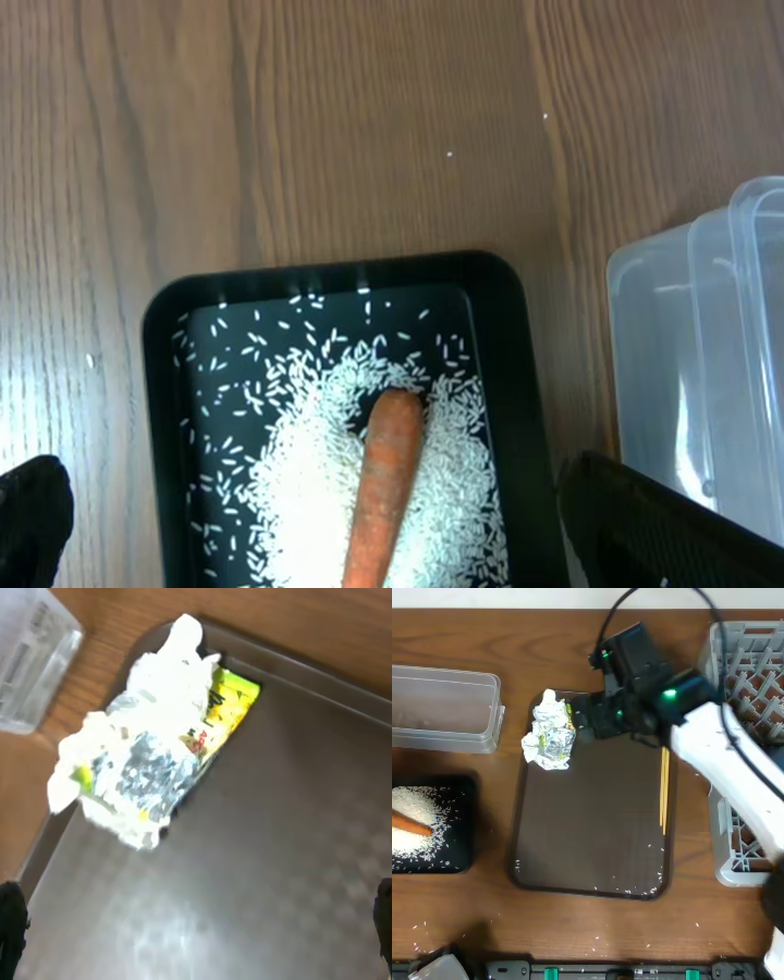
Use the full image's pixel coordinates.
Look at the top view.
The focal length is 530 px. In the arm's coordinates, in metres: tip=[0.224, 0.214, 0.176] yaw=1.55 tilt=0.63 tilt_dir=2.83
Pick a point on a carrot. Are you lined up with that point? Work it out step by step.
Carrot: at (385, 480)
Going straight down, the gripper lands at: (237, 409)
Error right in the picture ~ 0.071 m
Error up in the picture ~ -0.034 m
Picture right, in the arm's axes = (cos(yaw), sin(yaw)) = (cos(1.55), sin(1.55)) = (0.021, 1.000)
Picture up, in the arm's axes = (-sin(yaw), cos(yaw)) = (-1.000, 0.021)
Move = error right * picture right + error up * picture up = 0.071 * (0.021, 1.000) + (-0.034) * (-1.000, 0.021) = (0.035, 0.070) m
Target = tip + move = (0.224, 0.214) + (0.035, 0.070) = (0.259, 0.284) m
Length of the move = sqrt(0.035**2 + 0.070**2) = 0.078 m
Lined up (within 0.02 m)? 0.078 >= 0.02, so no
